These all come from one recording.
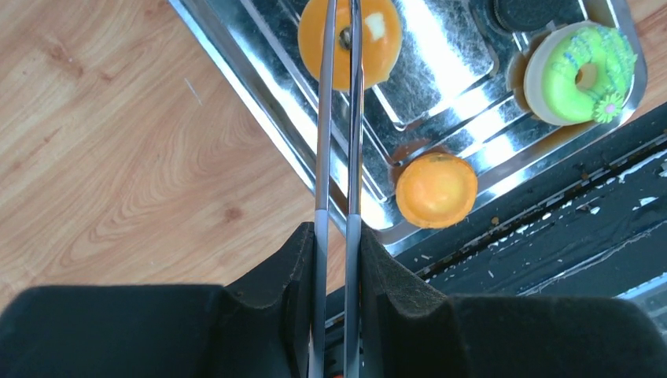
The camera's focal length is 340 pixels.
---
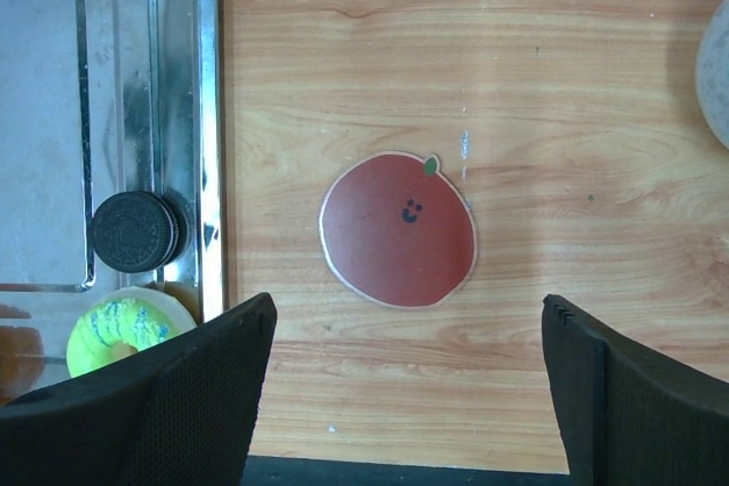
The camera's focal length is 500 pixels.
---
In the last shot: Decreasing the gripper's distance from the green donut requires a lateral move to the left.
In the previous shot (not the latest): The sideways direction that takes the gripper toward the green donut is right.
